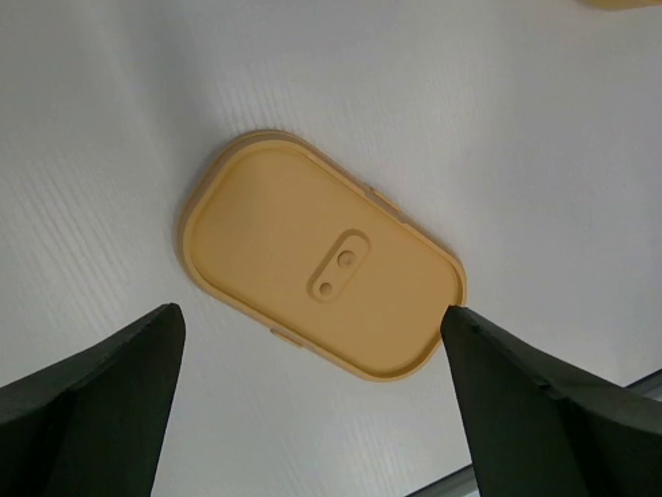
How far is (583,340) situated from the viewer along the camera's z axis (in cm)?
39.7

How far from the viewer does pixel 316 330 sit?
1.046 ft

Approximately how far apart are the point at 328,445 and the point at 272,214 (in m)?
0.166

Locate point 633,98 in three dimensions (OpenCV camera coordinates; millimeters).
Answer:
(201, -100, 349)

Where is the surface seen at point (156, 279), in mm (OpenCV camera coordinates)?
(-96, 17, 287)

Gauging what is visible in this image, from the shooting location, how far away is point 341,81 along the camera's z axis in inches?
11.35

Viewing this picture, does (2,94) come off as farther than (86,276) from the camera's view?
No

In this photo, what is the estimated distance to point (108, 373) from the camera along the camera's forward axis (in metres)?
0.093

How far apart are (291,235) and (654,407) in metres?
0.231

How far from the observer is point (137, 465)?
0.358ft

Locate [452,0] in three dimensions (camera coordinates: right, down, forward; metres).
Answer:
(0.068, -0.139, 0.294)

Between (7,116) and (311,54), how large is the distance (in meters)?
0.153

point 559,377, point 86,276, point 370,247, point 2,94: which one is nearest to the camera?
point 559,377

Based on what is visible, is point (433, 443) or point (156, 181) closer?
point (156, 181)

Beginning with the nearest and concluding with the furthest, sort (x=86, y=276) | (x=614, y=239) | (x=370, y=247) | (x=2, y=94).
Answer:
(x=2, y=94)
(x=86, y=276)
(x=370, y=247)
(x=614, y=239)

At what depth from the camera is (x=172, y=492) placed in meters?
0.327

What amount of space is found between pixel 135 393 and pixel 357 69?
23.0cm

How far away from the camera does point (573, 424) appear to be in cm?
7.7

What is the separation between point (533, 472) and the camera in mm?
91

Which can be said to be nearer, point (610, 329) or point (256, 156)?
point (256, 156)

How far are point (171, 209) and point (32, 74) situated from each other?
9.0cm

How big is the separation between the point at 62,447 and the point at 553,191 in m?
0.340

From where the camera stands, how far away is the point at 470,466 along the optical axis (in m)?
0.401
